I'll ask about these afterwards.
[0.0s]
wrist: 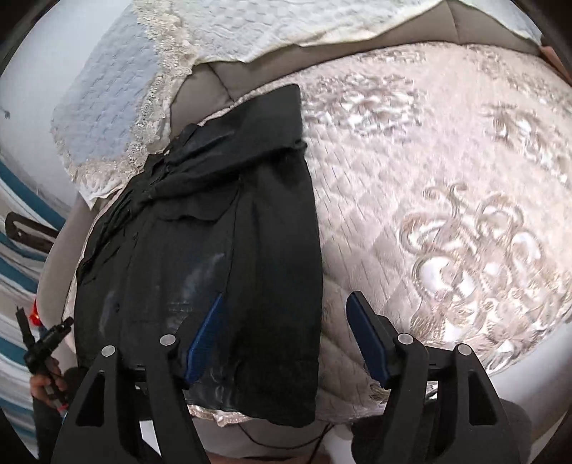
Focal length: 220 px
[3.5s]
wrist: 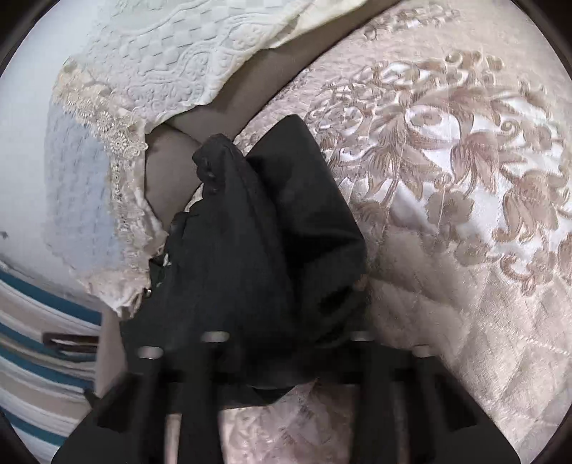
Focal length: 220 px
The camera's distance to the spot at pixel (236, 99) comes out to 279mm.
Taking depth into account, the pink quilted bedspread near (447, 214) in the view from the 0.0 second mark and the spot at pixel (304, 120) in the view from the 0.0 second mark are 226mm apart.
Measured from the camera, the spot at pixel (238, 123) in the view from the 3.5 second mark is 319mm away.
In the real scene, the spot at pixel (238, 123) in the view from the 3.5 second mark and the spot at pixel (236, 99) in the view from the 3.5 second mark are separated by 45mm, point to point.
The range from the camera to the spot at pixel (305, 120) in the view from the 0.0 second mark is 273mm.
